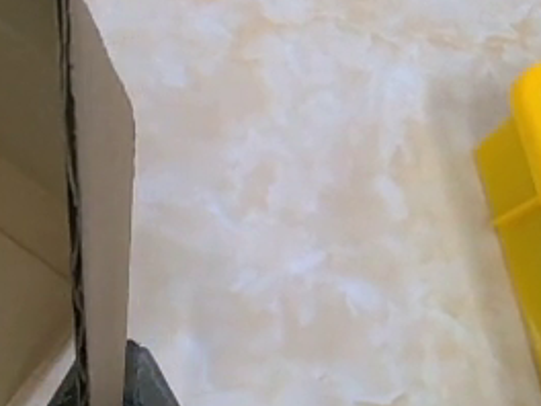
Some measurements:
farther object (the surface at <152, 329> | the surface at <486, 173>):
The surface at <486, 173>.
direct distance the surface at <380, 103>–the surface at <333, 132>:
4 cm.
the surface at <380, 103> depth (from camera):
44 cm.
viewer distance to the surface at <333, 132>:
43 cm.
